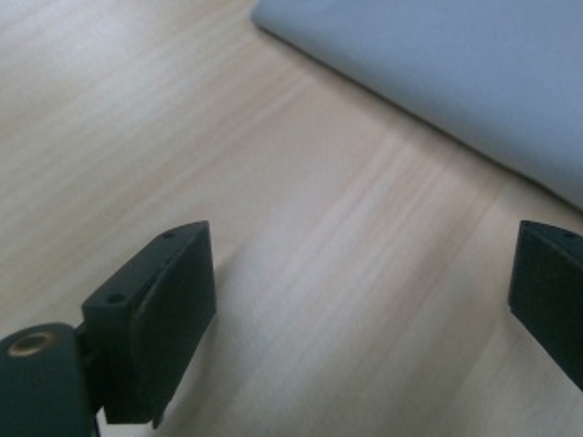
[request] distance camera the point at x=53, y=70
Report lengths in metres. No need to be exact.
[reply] 0.15
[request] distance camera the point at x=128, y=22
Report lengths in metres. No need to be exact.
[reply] 0.16
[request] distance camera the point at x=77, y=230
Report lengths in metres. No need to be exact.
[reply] 0.12
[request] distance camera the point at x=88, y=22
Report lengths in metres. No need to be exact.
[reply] 0.16
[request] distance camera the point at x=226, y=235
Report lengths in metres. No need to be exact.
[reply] 0.11
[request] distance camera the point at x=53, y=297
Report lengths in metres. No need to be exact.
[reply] 0.10
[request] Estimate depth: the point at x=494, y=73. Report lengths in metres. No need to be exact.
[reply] 0.14
